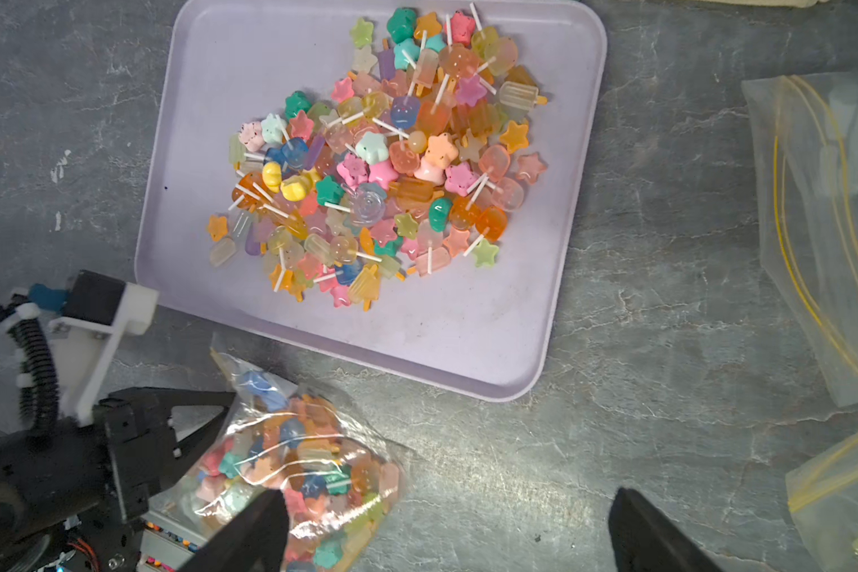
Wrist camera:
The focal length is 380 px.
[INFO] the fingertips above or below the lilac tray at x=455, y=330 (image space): below
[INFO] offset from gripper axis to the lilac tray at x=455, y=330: right 0.3in / down 2.4in
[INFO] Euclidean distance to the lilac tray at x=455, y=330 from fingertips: 7.8in
